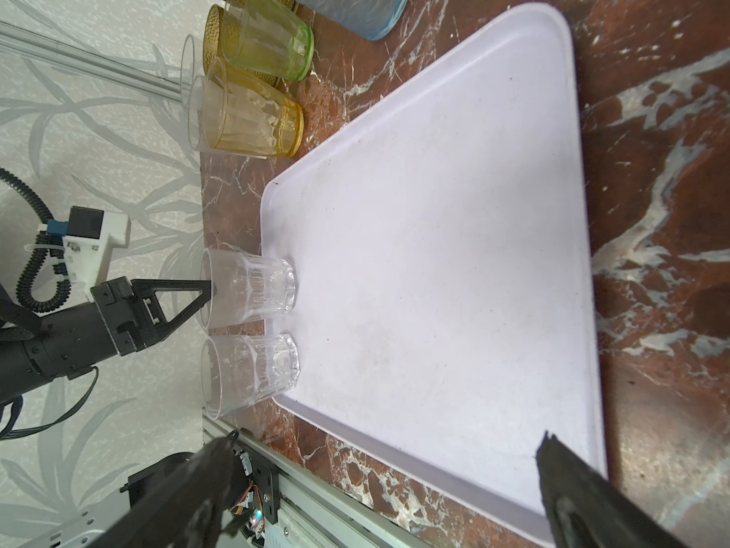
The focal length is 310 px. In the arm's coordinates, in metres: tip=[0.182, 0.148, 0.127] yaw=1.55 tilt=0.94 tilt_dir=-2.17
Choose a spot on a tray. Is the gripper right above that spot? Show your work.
Tray: pixel (426, 219)
Where the gripper would land: (535, 371)
Offset right in the image ≈ -0.078 m
Offset up in the image ≈ 0.089 m
Image right, in the arm's axes = (cos(yaw), sin(yaw)) = (cos(1.55), sin(1.55)) = (0.021, 1.000)
Image up, in the arm's axes = (-sin(yaw), cos(yaw)) = (-1.000, 0.021)
Move = offset right × image right + offset up × image up = -0.078 × (0.021, 1.000) + 0.089 × (-1.000, 0.021) = (-0.091, -0.076) m
New position = tip + move = (0.182, 0.148) + (-0.091, -0.076) = (0.091, 0.072) m
Length of the move = √((-0.091)² + (-0.076)²) = 0.119 m
Lined up (within 0.02 m)? 0.119 ≥ 0.02, so no
